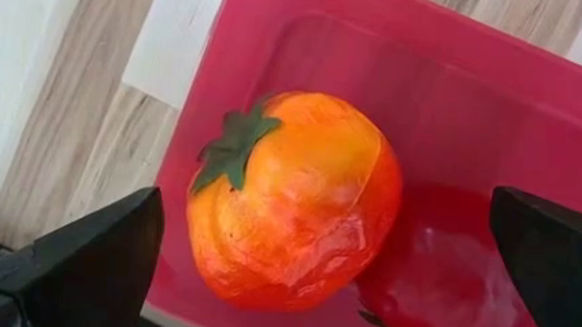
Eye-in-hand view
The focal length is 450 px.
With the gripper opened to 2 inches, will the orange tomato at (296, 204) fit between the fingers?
no
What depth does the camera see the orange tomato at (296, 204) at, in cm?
Looks like 12.5 centimetres.
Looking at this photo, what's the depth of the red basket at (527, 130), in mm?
196 millimetres, roughly.
